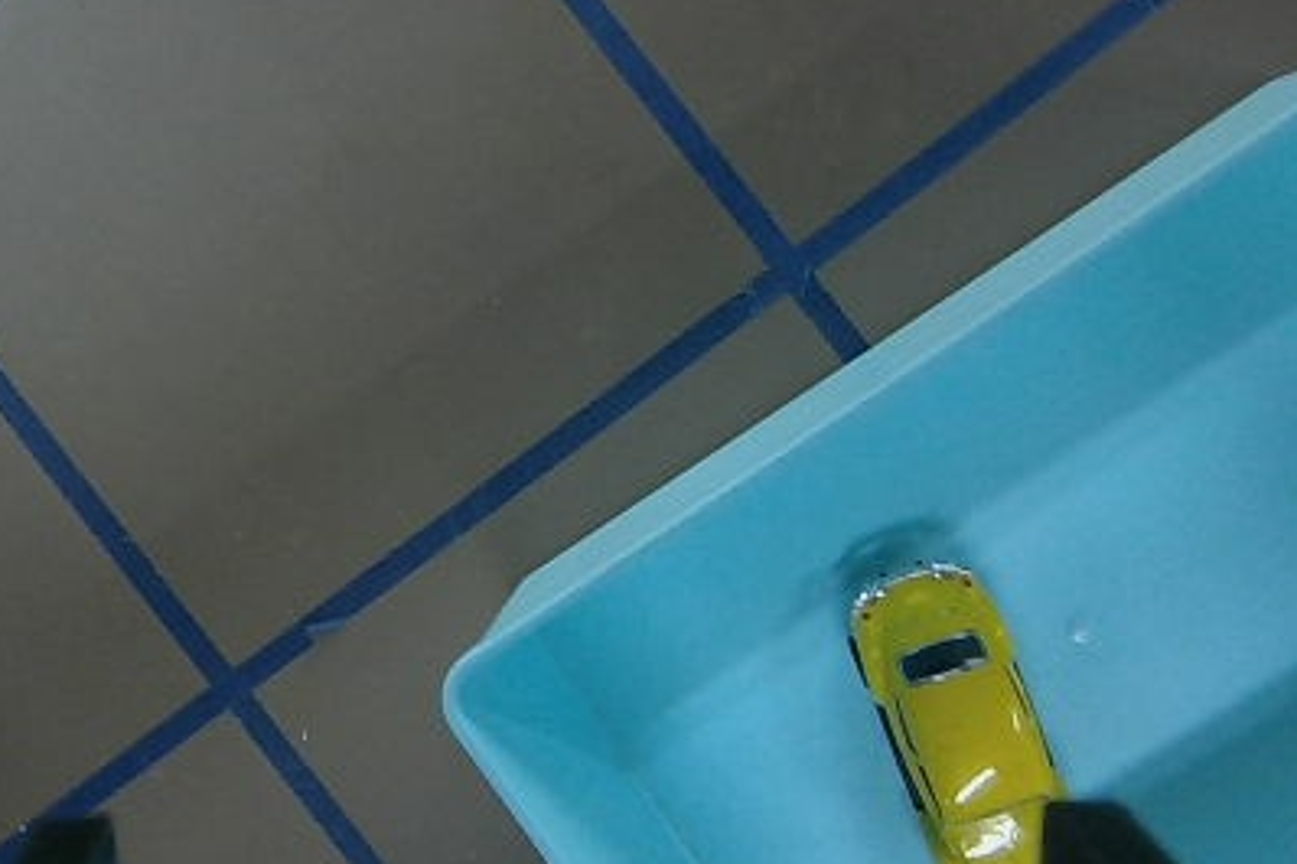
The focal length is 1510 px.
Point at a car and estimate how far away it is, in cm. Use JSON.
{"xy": [930, 640], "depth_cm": 46.5}
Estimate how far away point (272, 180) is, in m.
0.51
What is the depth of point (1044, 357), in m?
0.48
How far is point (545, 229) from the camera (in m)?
0.50
